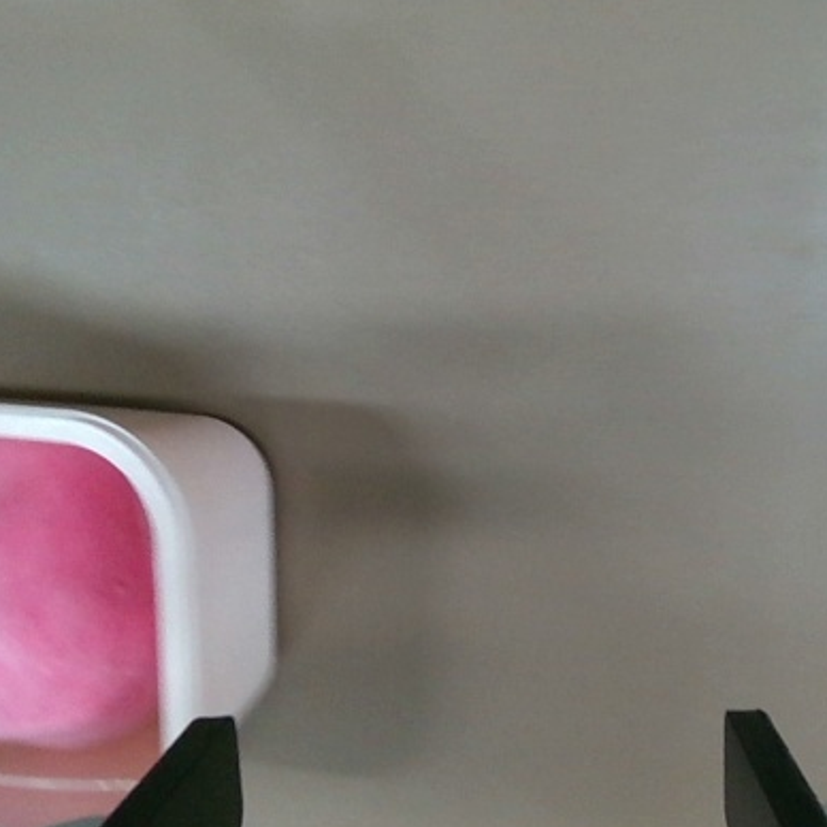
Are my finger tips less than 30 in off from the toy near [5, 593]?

Yes.

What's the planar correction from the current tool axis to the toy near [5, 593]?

10.5 in to the left / 2.3 in down.

